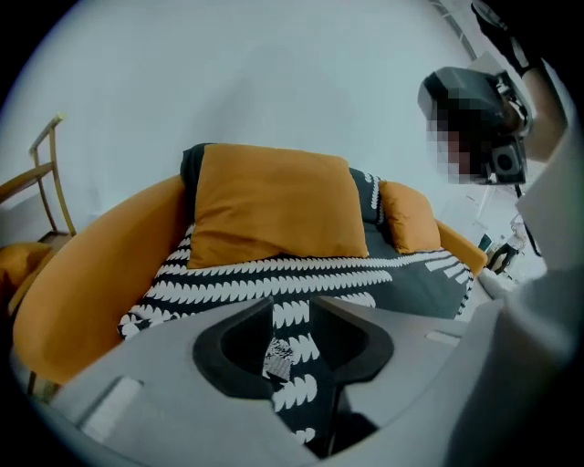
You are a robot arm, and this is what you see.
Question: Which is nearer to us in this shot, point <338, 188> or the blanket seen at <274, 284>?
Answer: The blanket seen at <274, 284>.

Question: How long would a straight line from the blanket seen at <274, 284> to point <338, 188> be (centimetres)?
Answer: 32.0 cm.

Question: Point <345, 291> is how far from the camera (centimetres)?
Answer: 30.5 cm.

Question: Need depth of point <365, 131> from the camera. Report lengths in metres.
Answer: 0.554 m.

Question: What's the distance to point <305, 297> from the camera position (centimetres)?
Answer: 27.5 cm.

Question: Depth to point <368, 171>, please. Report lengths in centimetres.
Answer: 66.5 cm.

